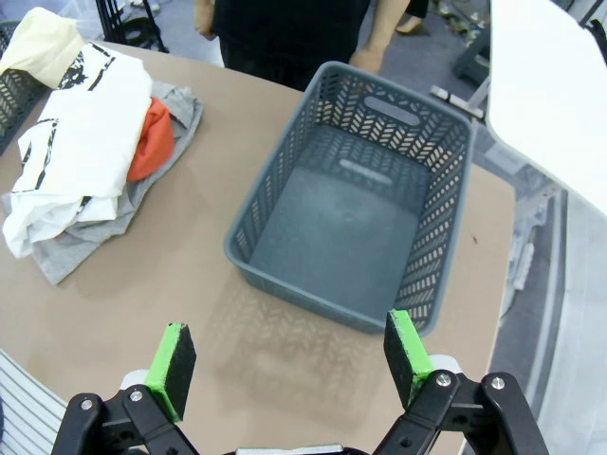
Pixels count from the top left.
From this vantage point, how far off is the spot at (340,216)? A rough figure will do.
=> 19 inches, roughly.
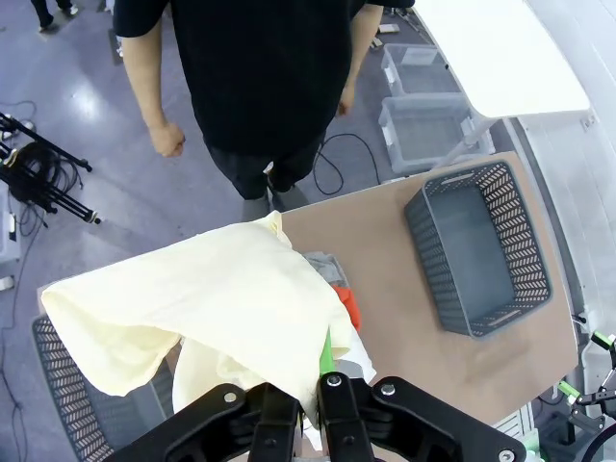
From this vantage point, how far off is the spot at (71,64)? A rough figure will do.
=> 66 inches, roughly.
